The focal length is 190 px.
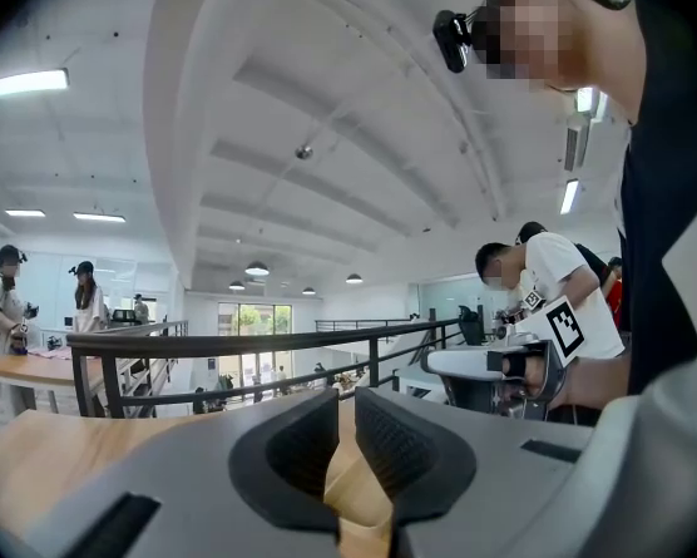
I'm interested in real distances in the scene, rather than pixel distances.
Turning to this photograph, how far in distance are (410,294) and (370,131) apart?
500.8 centimetres

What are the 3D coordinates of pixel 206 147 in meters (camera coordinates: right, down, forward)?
(-2.213, -2.117, 2.267)

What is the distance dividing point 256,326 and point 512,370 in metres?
8.190

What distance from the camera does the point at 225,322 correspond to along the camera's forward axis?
6557 millimetres

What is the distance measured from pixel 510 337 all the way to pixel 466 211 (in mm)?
5534

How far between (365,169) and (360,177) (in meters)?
0.246

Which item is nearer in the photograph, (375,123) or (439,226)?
(375,123)

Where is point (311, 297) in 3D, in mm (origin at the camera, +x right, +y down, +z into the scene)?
(-1559, 785, 7872)

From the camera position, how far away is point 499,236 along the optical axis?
4.268 m

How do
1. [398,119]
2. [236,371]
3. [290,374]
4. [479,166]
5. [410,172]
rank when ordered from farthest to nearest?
[290,374] > [236,371] > [410,172] > [479,166] > [398,119]

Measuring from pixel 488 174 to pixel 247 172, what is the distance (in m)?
4.363

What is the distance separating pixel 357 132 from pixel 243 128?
67.26 inches

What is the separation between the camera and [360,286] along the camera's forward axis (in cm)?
706.0

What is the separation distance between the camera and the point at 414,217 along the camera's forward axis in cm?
511.2

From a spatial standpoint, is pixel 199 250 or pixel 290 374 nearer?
pixel 199 250

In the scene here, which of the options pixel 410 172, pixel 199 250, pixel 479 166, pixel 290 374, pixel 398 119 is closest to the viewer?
pixel 398 119

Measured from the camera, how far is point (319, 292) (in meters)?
7.763

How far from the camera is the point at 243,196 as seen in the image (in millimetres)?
3768

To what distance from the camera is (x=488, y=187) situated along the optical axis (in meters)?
3.030

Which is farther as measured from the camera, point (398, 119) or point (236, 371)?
point (236, 371)

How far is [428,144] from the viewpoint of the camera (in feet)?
8.632

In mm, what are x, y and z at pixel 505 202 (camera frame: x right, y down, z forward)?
(3710, -1882, 3629)

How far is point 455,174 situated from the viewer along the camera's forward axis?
323.5cm
